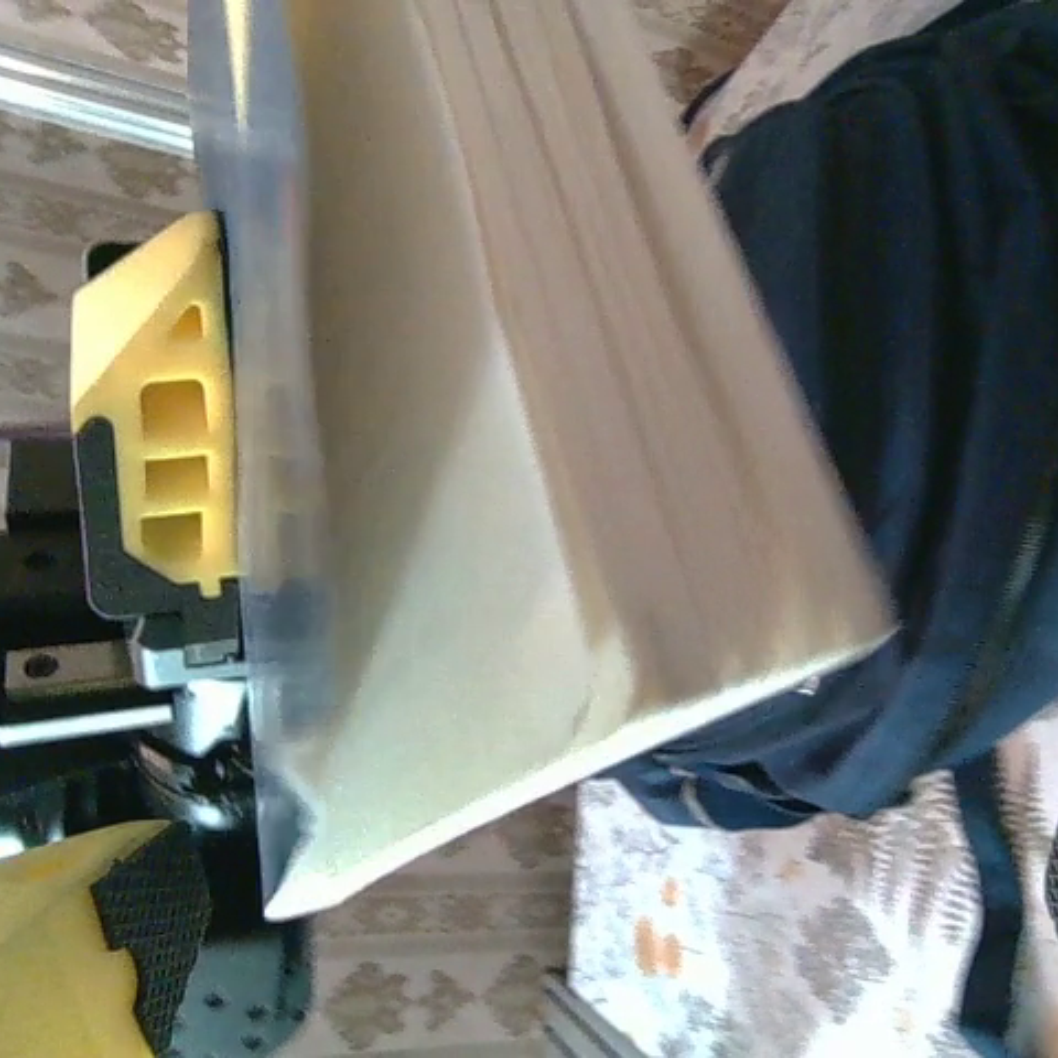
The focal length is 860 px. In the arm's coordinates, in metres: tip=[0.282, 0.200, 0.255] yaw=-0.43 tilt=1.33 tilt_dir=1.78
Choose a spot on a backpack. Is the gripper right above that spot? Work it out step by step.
Backpack: pixel (1021, 241)
Where the gripper would land: right of the picture
Gap right in the picture ≈ -0.043 m
Gap up in the picture ≈ 0.184 m
Picture right, in the arm's axes = (cos(yaw), sin(yaw)) = (cos(-0.43), sin(-0.43)) = (0.909, -0.417)
Picture up, in the arm's axes = (-sin(yaw), cos(yaw)) = (0.417, 0.909)
Move = gap right × picture right + gap up × picture up = -0.043 × (0.909, -0.417) + 0.184 × (0.417, 0.909) = (0.038, 0.185) m
New position = tip + move = (0.282, 0.200) + (0.038, 0.185) = (0.320, 0.385) m
Length of the move = √(0.038² + 0.185²) = 0.189 m
Lined up (within 0.02 m)? 0.189 ≥ 0.02, so no
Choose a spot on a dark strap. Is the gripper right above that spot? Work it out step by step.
Dark strap: pixel (988, 997)
Where the gripper would land: right of the picture
Gap right in the picture ≈ -0.192 m
Gap up in the picture ≈ -0.029 m
Picture right, in the arm's axes = (cos(yaw), sin(yaw)) = (cos(-0.43), sin(-0.43)) = (0.909, -0.417)
Picture up, in the arm's axes = (-sin(yaw), cos(yaw)) = (0.417, 0.909)
Move = gap right × picture right + gap up × picture up = -0.192 × (0.909, -0.417) + (-0.029) × (0.417, 0.909) = (-0.187, 0.054) m
New position = tip + move = (0.282, 0.200) + (-0.187, 0.054) = (0.095, 0.254) m
Length of the move = √((-0.187)² + 0.054²) = 0.195 m
Lined up (within 0.02 m)? 0.195 ≥ 0.02, so no
